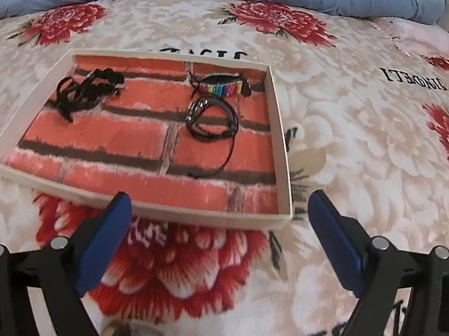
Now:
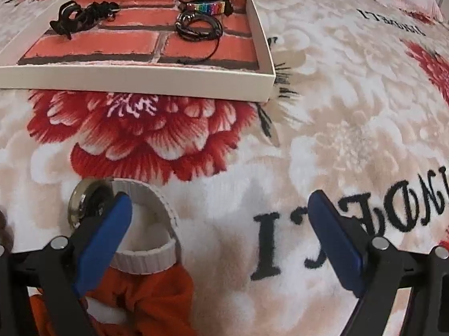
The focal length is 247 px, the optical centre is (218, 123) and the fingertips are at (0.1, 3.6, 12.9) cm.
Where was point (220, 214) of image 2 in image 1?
out of view
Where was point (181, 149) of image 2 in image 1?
[191, 286]
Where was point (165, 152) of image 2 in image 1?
[176, 289]
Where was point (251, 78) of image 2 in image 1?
[267, 218]
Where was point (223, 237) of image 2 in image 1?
out of view
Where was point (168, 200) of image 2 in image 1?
out of view
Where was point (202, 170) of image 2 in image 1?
[211, 307]
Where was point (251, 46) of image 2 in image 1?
[269, 147]
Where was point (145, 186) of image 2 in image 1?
[158, 329]
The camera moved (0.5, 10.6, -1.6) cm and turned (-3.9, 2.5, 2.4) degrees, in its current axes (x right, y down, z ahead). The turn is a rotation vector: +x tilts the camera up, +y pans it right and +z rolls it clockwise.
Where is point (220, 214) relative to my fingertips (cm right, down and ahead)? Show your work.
Match in image 1: out of view, so can't triangulate
Depth by eye ≈ 16.3 cm
Right of the camera ≈ 0.1 cm
Down from the camera ≈ 6.3 cm
Offset = (right, down, depth) - fingertips = (0.1, 6.3, 16.3) - (0.1, 3.6, 12.9) = (0.0, 2.7, 3.4) cm
Is that point where the fingertips would close? no
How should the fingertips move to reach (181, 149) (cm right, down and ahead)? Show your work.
Match in image 1: (191, 286)
Lens distortion: too large to triangulate
Depth by eye ≈ 19.6 cm
Right of the camera = (x - centre x) × depth / focal length = (181 - 218) × 19.6 / 247 = -2.9 cm
Down from the camera = (y - centre y) × depth / focal length = (149 - 123) × 19.6 / 247 = 2.1 cm
Offset = (right, down, depth) - fingertips = (-2.9, 2.1, 19.6) - (0.1, 3.6, 12.9) = (-3.0, -1.5, 6.7) cm
Is that point where the fingertips would close? no
